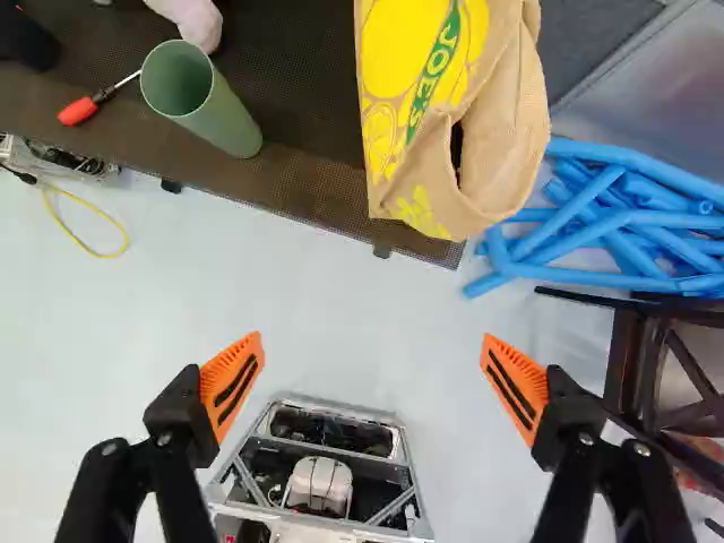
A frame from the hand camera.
Quick one: how much further out is the bench at column 306, row 187 than the bag at column 508, row 137? No need to be exact. Answer: approx. 25 centimetres
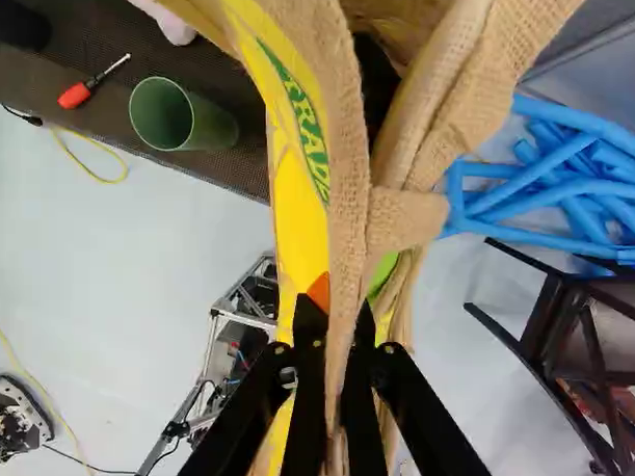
Quick one: how much further out is the surface at column 552, row 212 than the surface at column 402, row 384? No need to be exact. Answer: approx. 96 centimetres
